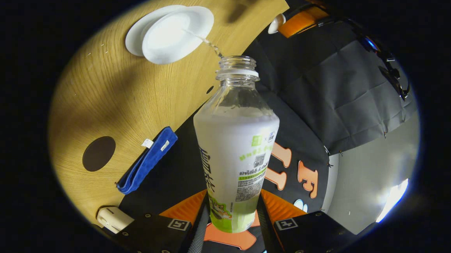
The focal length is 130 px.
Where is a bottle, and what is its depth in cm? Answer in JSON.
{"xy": [236, 122], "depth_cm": 6.2}
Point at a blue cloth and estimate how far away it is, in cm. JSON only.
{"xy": [132, 179], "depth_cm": 29.4}
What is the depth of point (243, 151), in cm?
6.7
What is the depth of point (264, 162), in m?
0.08
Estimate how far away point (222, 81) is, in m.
0.08
